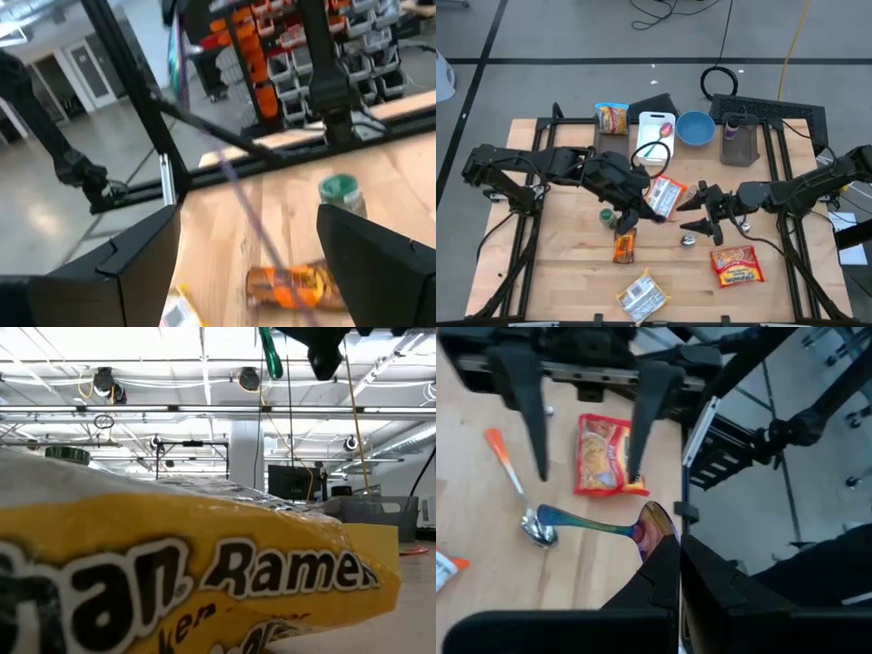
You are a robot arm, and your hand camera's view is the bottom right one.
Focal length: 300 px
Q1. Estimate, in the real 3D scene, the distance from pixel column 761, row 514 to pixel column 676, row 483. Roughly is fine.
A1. approximately 170 cm

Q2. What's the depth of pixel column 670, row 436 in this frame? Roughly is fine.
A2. approximately 63 cm

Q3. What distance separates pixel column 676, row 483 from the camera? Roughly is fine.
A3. approximately 58 cm

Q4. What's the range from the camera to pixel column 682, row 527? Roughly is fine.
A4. approximately 55 cm

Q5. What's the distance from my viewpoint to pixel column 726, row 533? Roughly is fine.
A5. approximately 184 cm

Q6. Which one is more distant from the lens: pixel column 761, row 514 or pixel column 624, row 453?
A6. pixel column 761, row 514

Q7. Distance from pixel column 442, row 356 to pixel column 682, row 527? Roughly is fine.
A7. approximately 47 cm

